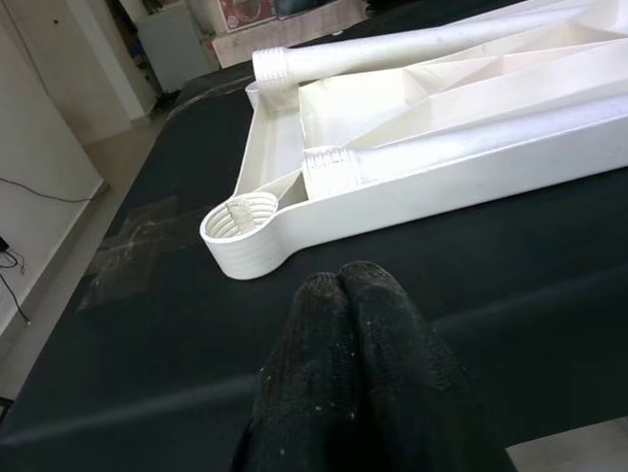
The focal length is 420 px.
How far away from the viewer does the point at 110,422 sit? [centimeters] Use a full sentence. In this image, the depth of the point at 110,422 is roughly 22.2 centimeters.
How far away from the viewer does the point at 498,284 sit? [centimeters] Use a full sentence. In this image, the depth of the point at 498,284 is roughly 21.2 centimeters.
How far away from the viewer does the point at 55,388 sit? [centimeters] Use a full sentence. In this image, the depth of the point at 55,388 is roughly 24.7 centimeters.
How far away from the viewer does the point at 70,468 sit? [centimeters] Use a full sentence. In this image, the depth of the point at 70,468 is roughly 23.1 centimeters.
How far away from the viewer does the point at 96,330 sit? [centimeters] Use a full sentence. In this image, the depth of the point at 96,330 is roughly 28.0 centimeters.
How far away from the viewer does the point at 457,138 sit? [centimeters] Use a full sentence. In this image, the depth of the point at 457,138 is roughly 26.0 centimeters.
